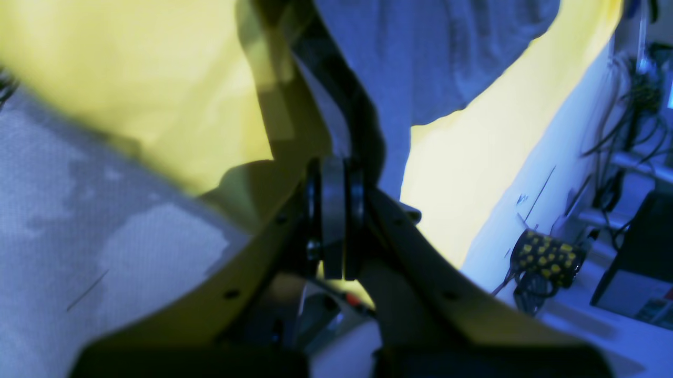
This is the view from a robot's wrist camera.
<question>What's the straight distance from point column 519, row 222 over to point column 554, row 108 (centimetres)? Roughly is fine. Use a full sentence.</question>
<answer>The distance separating point column 519, row 222 and point column 554, row 108 is roughly 22cm.</answer>
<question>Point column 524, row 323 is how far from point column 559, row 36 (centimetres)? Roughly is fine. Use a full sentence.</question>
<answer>From point column 559, row 36 to point column 524, row 323 it is 41cm.</answer>
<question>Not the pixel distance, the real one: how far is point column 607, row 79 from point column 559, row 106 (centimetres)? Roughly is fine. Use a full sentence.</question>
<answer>The distance separating point column 607, row 79 and point column 559, row 106 is roughly 29cm.</answer>
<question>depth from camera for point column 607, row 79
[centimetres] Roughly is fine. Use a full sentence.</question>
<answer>Seen from the camera, point column 607, row 79 lies at a depth of 59cm.</answer>
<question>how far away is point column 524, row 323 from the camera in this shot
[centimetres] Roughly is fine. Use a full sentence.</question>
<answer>The distance between the camera and point column 524, row 323 comes out to 5cm.</answer>
